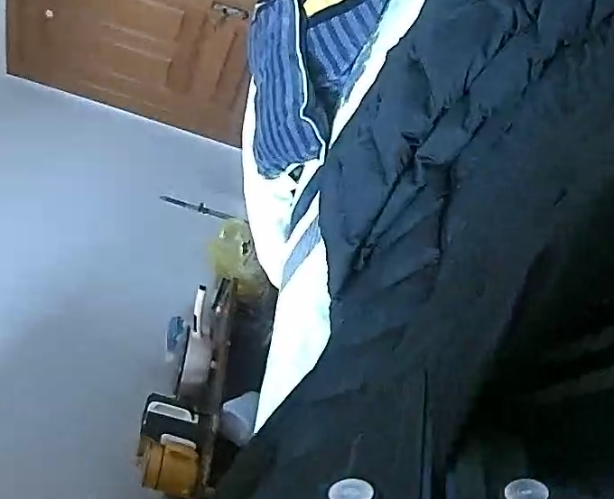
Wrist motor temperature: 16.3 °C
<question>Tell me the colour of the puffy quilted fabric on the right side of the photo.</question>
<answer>The puffy quilted fabric is black.</answer>
<question>Could you tell me how far apart the point at (x=221, y=93) and the point at (x=16, y=198) really are in m? Answer in JSON.</question>
<answer>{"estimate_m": 1.20}</answer>
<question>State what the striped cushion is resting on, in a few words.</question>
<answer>On the white bedding.</answer>
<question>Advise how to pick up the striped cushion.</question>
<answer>Grip it gently by one edge and lift.</answer>
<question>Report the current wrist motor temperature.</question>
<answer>The wrist motor temperature is 16.3 °C.</answer>
<question>Let me check the distance from the wooden door at (x=121, y=26) to the point at (x=32, y=384). Give it in m. Answer in JSON.</question>
<answer>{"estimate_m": 1.70}</answer>
